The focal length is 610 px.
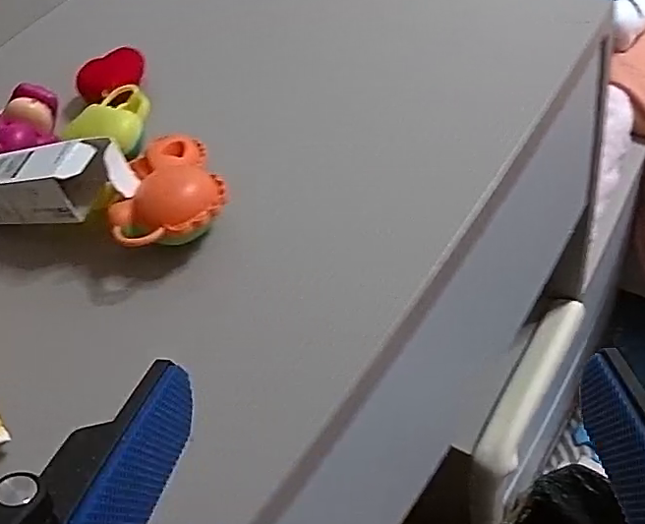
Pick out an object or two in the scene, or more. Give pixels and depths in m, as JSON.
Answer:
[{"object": "desktop", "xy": [283, 95], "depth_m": 0.327}]

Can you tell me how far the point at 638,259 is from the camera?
0.804 m

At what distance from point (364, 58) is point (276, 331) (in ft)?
0.601

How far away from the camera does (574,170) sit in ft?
1.225

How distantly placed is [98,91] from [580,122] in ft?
0.999

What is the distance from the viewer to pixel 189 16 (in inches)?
16.97

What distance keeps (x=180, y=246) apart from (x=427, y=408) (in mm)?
139

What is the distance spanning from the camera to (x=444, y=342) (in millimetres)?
266

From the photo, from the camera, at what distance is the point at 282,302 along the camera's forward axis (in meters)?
0.235

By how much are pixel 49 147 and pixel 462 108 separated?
206 mm

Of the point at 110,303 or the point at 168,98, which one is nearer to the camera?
the point at 110,303

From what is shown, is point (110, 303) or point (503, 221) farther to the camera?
point (503, 221)

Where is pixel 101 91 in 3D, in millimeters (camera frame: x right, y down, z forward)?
(-141, -103, 352)

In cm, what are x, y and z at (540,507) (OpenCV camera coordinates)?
(25.6, 30.5, 65.9)

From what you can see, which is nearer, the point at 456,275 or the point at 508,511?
the point at 456,275

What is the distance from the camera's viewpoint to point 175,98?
351 mm

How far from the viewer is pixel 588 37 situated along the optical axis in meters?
0.304

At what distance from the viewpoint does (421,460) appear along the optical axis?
0.313m
